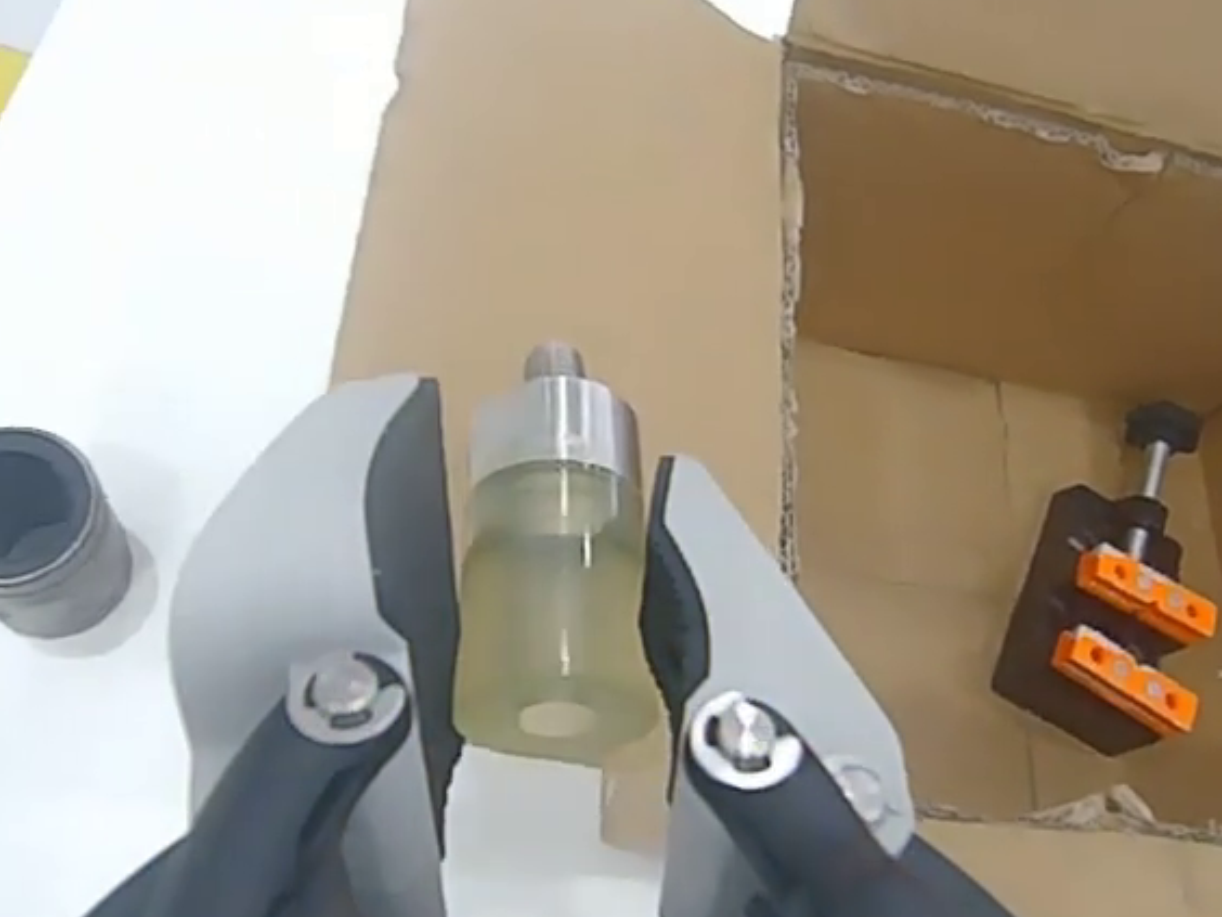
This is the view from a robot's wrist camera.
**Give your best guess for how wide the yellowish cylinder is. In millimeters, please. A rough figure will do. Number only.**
22

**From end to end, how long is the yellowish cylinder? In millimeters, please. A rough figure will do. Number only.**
52

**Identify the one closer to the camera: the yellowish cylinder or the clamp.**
yellowish cylinder

